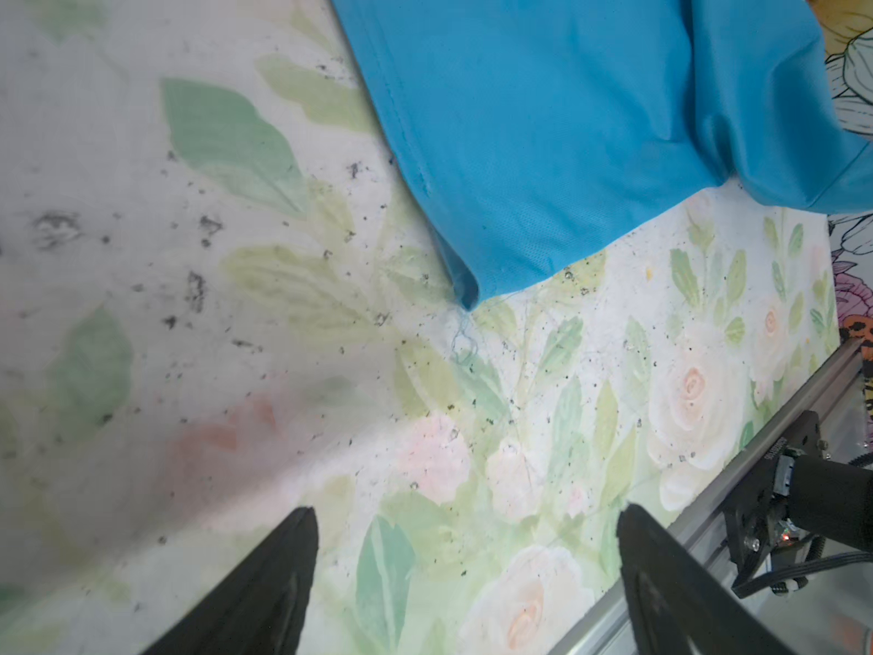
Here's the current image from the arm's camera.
wrist camera vertical offset from the tool axis to the blue cloth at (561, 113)
I need it in inches. A rough figure will do. Leave out the unit. Count down as positive.

-4

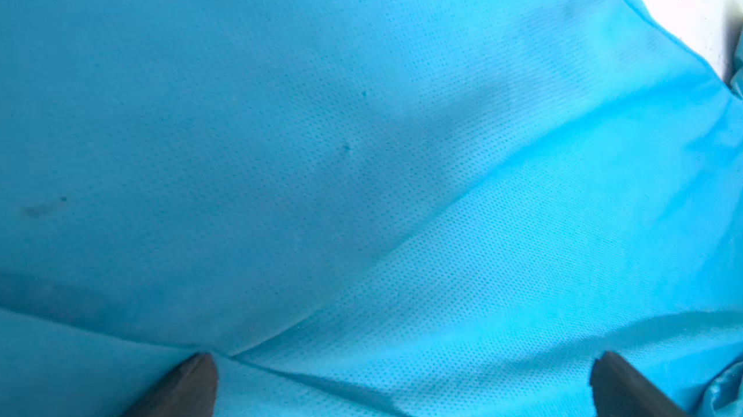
wrist camera vertical offset from the tool axis to the blue fabric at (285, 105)
I need it in inches. A rough figure will do. Leave out the unit. Count down as positive.

-2

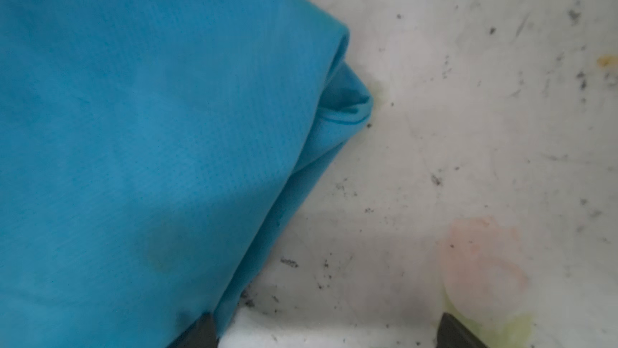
wrist camera vertical offset from the tool axis to the small yellow cross
I need it in inches. A rough figure will do. Leave out the unit. Use signs: + is down.

-3

